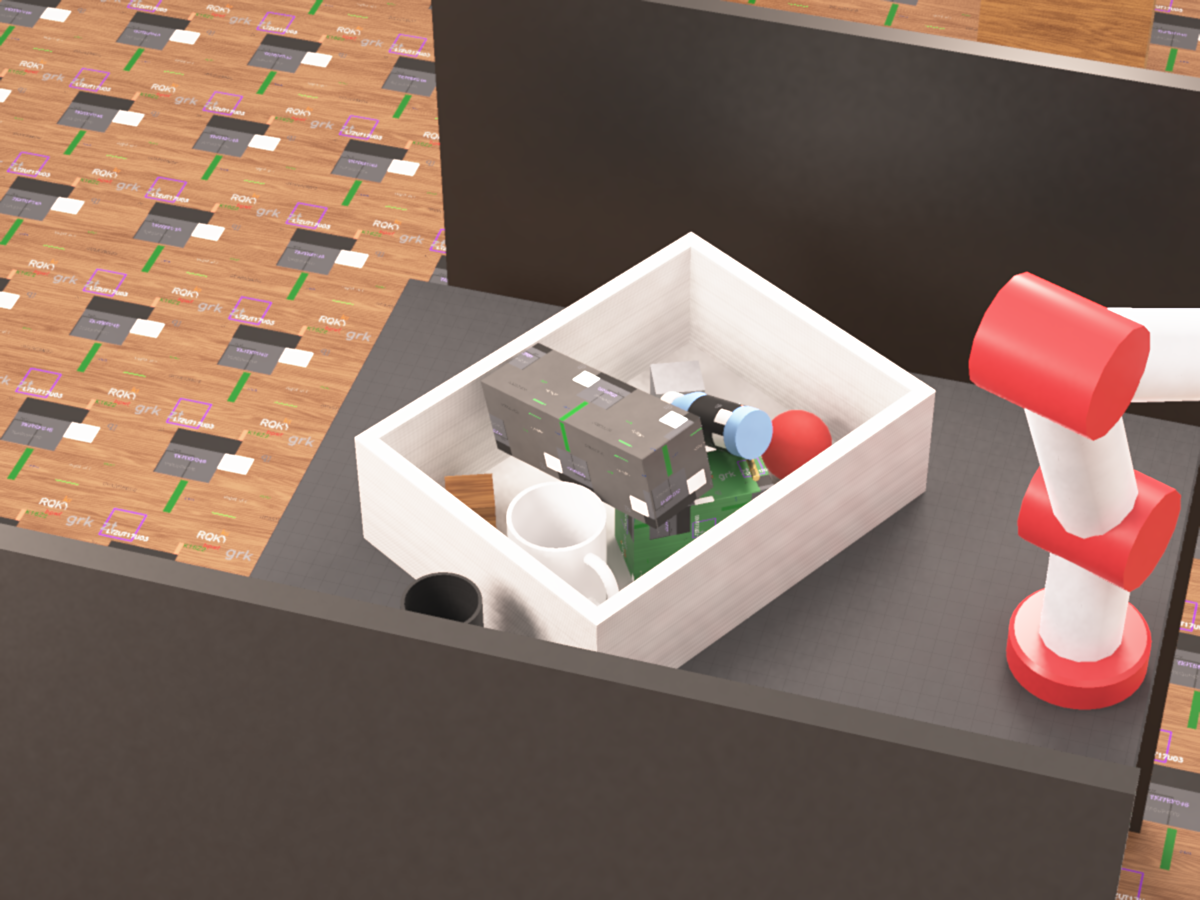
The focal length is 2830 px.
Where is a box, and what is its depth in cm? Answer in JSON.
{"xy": [598, 434], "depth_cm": 234.1}
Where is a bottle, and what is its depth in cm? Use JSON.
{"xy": [727, 423], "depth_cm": 238.7}
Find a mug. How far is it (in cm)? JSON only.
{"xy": [565, 536], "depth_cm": 243.4}
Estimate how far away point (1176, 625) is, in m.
2.94
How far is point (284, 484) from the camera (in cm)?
358.9
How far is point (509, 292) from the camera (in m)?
2.90
